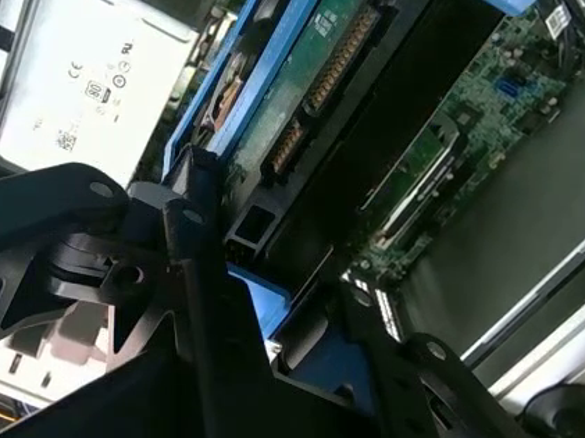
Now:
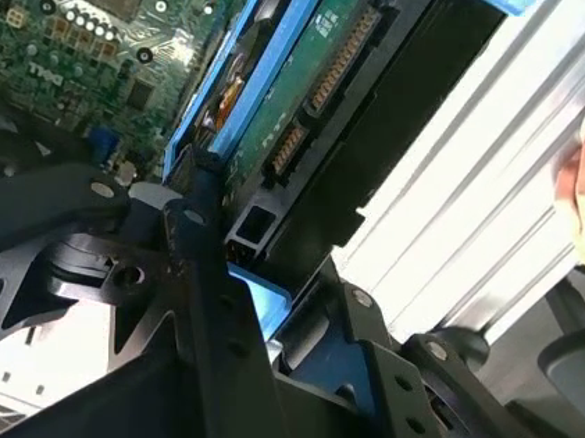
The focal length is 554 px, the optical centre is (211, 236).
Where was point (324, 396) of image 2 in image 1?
on the gripper
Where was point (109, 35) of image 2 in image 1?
hidden
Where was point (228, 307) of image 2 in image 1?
on the gripper
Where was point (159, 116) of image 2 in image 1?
hidden
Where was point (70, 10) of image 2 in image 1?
hidden
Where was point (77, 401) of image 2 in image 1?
on the gripper
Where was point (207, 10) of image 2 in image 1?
hidden
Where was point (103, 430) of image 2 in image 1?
on the gripper
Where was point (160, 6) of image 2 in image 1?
hidden
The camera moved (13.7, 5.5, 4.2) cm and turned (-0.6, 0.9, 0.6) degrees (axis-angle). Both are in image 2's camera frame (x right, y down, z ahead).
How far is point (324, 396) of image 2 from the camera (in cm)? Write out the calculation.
Match in image 1: it moves with the camera, so can't triangulate
Depth by eye: about 9.1 cm
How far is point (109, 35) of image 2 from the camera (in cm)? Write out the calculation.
Match in image 1: hidden, so can't triangulate
Depth by eye: about 38.2 cm
